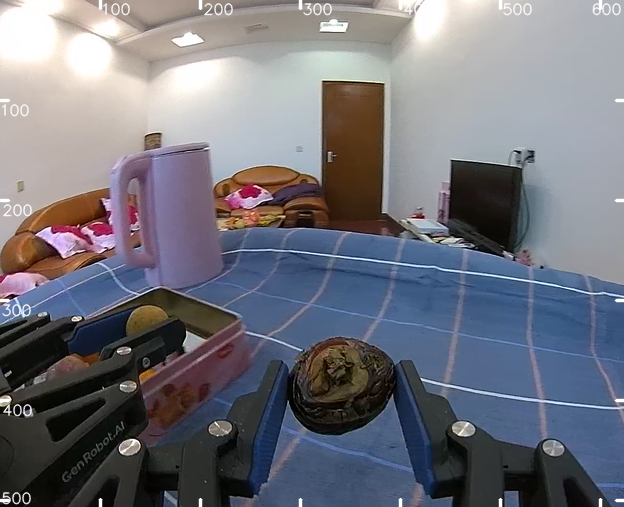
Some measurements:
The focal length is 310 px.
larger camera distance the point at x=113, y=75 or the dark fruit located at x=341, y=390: the point at x=113, y=75
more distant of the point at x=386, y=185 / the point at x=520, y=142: the point at x=386, y=185
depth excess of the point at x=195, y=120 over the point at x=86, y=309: 3.64 meters
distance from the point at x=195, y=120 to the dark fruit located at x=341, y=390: 4.70 meters
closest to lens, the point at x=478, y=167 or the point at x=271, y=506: the point at x=271, y=506
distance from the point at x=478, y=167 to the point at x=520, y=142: 0.32 meters
